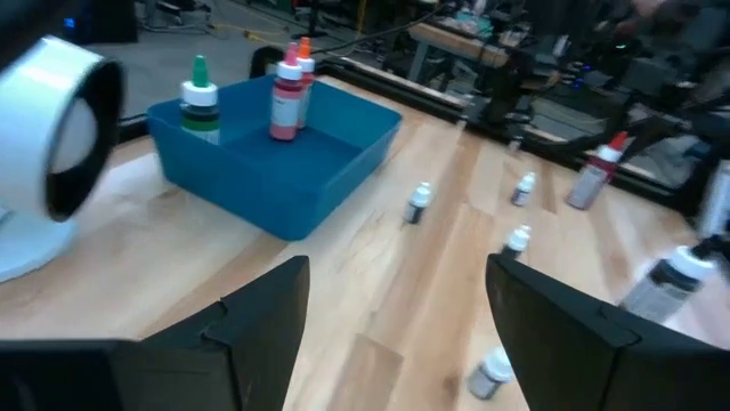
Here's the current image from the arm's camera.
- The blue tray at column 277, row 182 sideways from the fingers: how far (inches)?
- 3.4 inches left.
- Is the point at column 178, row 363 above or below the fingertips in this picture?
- The point at column 178, row 363 appears below the fingertips in the picture.
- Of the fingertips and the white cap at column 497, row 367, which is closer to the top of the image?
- The fingertips are closer to the top edge than the white cap at column 497, row 367.
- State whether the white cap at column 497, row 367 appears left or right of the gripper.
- The answer is right.
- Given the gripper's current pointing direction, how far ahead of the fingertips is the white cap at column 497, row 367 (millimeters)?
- Something like 99 millimeters.
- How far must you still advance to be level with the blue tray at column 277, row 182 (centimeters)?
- Looks like 19.9 centimeters.
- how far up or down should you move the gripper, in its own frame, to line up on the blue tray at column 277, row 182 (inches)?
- The gripper should go 1.1 inches down.
